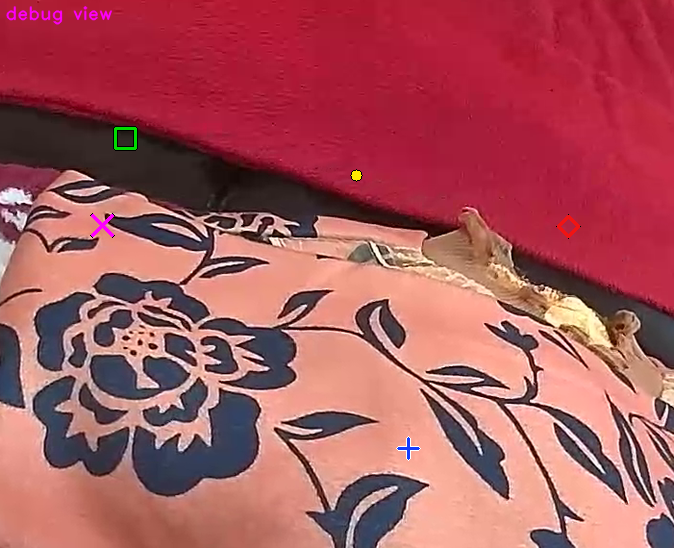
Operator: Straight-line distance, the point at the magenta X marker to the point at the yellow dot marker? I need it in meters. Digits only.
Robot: 0.150
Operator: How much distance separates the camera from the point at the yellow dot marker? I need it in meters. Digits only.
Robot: 0.302
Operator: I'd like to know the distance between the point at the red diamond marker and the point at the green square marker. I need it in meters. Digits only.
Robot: 0.242
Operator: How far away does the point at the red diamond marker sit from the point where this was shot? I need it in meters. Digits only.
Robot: 0.321
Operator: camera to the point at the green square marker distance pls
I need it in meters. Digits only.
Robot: 0.285
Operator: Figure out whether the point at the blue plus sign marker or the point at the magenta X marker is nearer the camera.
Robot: point at the blue plus sign marker
